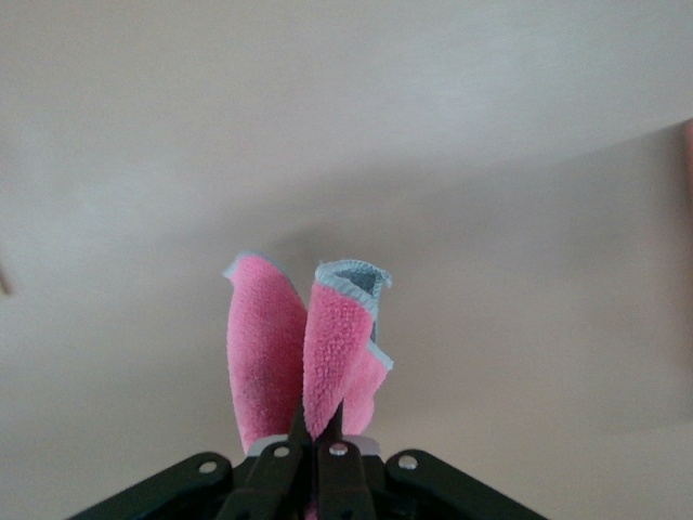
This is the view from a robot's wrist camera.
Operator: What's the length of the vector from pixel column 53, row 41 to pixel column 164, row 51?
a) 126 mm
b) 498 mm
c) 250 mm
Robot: a
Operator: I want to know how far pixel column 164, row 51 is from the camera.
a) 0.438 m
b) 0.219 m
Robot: a
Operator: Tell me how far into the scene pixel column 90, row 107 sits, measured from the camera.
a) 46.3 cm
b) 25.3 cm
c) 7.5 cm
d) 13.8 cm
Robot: a
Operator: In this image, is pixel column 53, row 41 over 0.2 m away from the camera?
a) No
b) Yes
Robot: b
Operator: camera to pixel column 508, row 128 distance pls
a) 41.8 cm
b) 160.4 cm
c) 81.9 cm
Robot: a
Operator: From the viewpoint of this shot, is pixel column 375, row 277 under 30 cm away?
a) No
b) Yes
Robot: b
